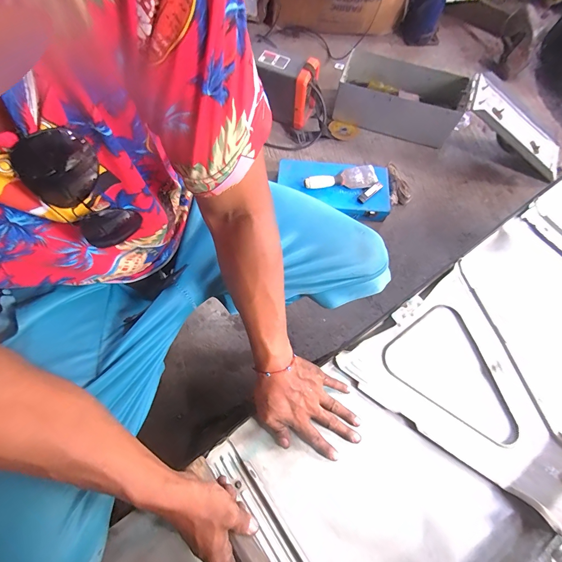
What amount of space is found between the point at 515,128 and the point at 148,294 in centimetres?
112.1

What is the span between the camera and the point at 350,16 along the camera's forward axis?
1.06 metres

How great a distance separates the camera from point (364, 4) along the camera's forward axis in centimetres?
101.9

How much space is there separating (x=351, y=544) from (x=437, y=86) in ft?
3.73

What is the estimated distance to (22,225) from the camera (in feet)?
0.86

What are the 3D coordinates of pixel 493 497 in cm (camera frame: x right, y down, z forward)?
(33.6, 34.3, 49.5)

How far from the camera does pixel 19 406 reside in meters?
0.29

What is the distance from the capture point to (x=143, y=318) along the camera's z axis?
0.43 m

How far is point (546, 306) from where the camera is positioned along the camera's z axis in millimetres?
622

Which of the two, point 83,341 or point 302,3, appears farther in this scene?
point 302,3

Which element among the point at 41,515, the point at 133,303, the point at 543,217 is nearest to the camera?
the point at 41,515

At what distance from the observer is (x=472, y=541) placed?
474 mm

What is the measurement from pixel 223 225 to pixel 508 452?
0.59 meters

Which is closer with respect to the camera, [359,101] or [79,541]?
[79,541]

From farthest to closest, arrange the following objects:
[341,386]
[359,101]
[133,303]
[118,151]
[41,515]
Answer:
[359,101]
[341,386]
[133,303]
[41,515]
[118,151]

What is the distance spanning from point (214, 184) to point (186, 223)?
210 millimetres

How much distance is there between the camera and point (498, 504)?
492 millimetres

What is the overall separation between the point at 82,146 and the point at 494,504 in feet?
2.36

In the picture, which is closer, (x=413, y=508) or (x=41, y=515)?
(x=41, y=515)

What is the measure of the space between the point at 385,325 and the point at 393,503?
0.28m

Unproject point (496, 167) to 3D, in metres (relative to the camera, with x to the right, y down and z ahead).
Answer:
(0.663, -0.350, 0.962)

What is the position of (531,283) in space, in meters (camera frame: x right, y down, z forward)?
(0.516, 0.006, 0.645)

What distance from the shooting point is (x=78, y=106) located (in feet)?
0.67
